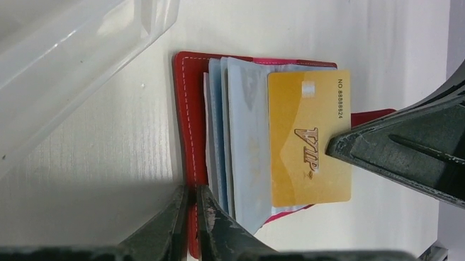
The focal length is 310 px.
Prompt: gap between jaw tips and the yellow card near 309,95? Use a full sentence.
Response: The Euclidean distance from the gripper fingertips to the yellow card near 309,95 is 97 mm.

